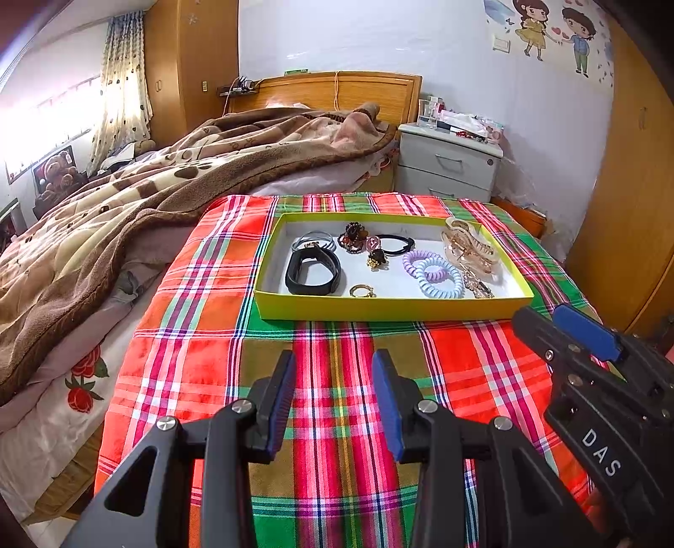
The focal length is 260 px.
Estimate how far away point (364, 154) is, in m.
0.700
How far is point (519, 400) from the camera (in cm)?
16.3
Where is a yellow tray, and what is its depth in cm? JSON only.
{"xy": [401, 301], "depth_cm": 20.8}
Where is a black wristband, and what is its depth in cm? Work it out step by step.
Location: (324, 256)
Endpoints: (287, 269), (340, 272)
Size in pixels = sqrt((340 - 287)^2 + (272 - 269)^2) = 53 px
True size: about 5.3 cm
Distance = focal length * true size / size in pixels = 260 * 5.3 / 53 = 26.0 cm
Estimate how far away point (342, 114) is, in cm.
96.0
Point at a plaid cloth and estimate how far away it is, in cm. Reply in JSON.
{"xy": [333, 486], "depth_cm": 12.9}
